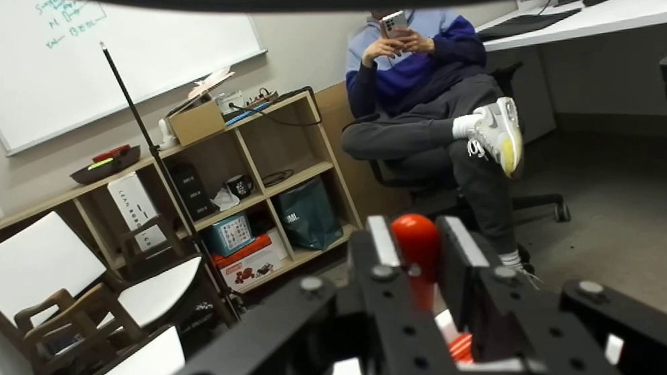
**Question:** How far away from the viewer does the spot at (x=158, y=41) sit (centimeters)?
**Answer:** 206.9

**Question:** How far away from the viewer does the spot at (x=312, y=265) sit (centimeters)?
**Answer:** 230.0

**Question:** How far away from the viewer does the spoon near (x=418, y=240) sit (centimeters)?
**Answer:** 16.0

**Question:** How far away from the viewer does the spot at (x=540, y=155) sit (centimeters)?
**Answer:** 272.7

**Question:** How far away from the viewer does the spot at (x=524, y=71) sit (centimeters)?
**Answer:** 275.3

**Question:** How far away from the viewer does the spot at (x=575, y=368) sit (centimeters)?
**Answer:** 8.9

